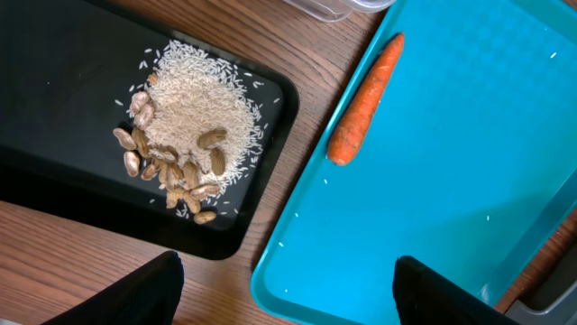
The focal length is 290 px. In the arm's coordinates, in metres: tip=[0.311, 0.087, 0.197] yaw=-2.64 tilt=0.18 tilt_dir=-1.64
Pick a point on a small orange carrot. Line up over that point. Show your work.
Small orange carrot: at (349, 134)
Going straight down, the gripper lands at: (268, 136)
Gap right in the image ≈ 0.073 m
Gap up in the image ≈ 0.007 m
Image right, in the arm's axes = (cos(yaw), sin(yaw)) = (cos(-2.64), sin(-2.64)) = (-0.877, -0.481)
Image up, in the arm's axes = (-sin(yaw), cos(yaw)) = (0.481, -0.877)
Move = gap right × image right + gap up × image up = 0.073 × (-0.877, -0.481) + 0.007 × (0.481, -0.877) = (-0.061, -0.041) m
Target = tip + move = (0.311, 0.087) + (-0.061, -0.041) = (0.250, 0.046) m
Distance to move = √((-0.061)² + (-0.041)²) = 0.073 m
Lined up before the move (within 0.02 m)? 0.073 ≥ 0.02, so no
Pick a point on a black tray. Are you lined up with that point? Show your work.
Black tray: at (75, 41)
Going straight down, the gripper lands at: (268, 136)
Gap right in the image ≈ -0.162 m
Gap up in the image ≈ 0.082 m
Image right, in the arm's axes = (cos(yaw), sin(yaw)) = (cos(-2.64), sin(-2.64)) = (-0.877, -0.481)
Image up, in the arm's axes = (-sin(yaw), cos(yaw)) = (0.481, -0.877)
Move = gap right × image right + gap up × image up = -0.162 × (-0.877, -0.481) + 0.082 × (0.481, -0.877) = (0.182, 0.006) m
Target = tip + move = (0.311, 0.087) + (0.182, 0.006) = (0.493, 0.093) m
Distance to move = √(0.182² + 0.006²) = 0.182 m
Lined up (within 0.02 m)? 0.182 ≥ 0.02, so no
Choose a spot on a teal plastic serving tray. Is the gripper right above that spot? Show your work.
Teal plastic serving tray: at (452, 194)
Going straight down, the gripper lands at: (268, 136)
Gap right in the image ≈ 0.203 m
Gap up in the image ≈ -0.068 m
Image right, in the arm's axes = (cos(yaw), sin(yaw)) = (cos(-2.64), sin(-2.64)) = (-0.877, -0.481)
Image up, in the arm's axes = (-sin(yaw), cos(yaw)) = (0.481, -0.877)
Move = gap right × image right + gap up × image up = 0.203 × (-0.877, -0.481) + (-0.068) × (0.481, -0.877) = (-0.211, -0.038) m
Target = tip + move = (0.311, 0.087) + (-0.211, -0.038) = (0.100, 0.049) m
Distance to move = √((-0.211)² + (-0.038)²) = 0.214 m
Lined up (within 0.02 m)? 0.214 ≥ 0.02, so no
